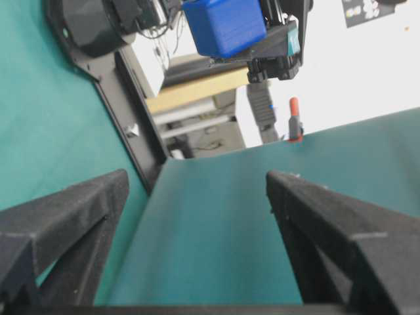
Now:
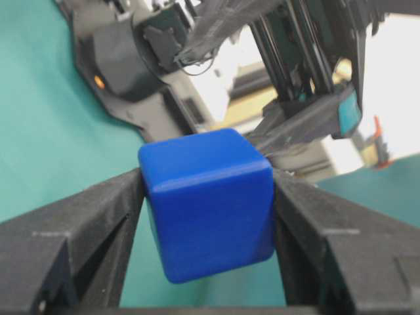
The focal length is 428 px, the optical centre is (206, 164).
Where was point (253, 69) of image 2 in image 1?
[185, 60]
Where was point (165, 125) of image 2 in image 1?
[115, 85]
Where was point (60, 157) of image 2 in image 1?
[31, 91]
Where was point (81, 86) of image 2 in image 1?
[48, 34]
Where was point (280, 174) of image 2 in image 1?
on the gripper
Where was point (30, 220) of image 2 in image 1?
on the gripper
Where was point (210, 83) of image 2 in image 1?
[151, 59]
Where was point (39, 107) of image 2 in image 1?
[15, 44]
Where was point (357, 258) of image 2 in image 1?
on the gripper
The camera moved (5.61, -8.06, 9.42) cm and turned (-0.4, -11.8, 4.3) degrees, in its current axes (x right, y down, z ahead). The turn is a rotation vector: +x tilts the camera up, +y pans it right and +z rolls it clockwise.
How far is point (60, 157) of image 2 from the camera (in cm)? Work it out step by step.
Match in image 1: (31, 91)
Lens distortion: small
Without the rotation = (31, 91) rotated by (0.4, 11.8, -4.3) degrees = (122, 102)
Disparity in x = 122 - 60 = 62 px
Pixels from centre = 122 - 206 = -84 px
Depth = (focal length * move right - pixels from centre * move ahead) / disparity = (428 * 5.61 - (-84) * 9.42) / 62 = (2401.08 - (-791.28)) / 62 = 3192.36 / 62 = 51.5 cm
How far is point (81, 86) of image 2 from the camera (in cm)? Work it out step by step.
Match in image 1: (48, 34)
Lens distortion: small
Without the rotation = (48, 34) rotated by (0.4, 11.8, -4.3) degrees = (133, 46)
Disparity in x = 133 - 81 = 52 px
Pixels from centre = 133 - 206 = -73 px
Depth = (focal length * move right - pixels from centre * move ahead) / disparity = (428 * 5.61 - (-73) * 9.42) / 52 = (2401.08 - (-687.66)) / 52 = 3088.74 / 52 = 59.4 cm
